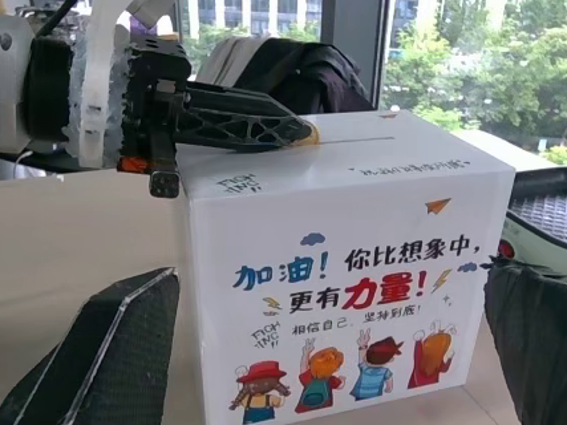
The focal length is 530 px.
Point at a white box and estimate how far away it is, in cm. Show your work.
Pixel: (340, 247)
Endpoints: (193, 285), (489, 255)
Span in the image = √((489 - 193)² + (285 - 255)²) = 298 px
Real span ≈ 15.3 cm
Distance from the camera = focal length · real span / span in the image = 530 · 15.3 / 298 = 27.2 cm
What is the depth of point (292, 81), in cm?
82.5
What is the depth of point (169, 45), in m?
0.250
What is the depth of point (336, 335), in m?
0.274
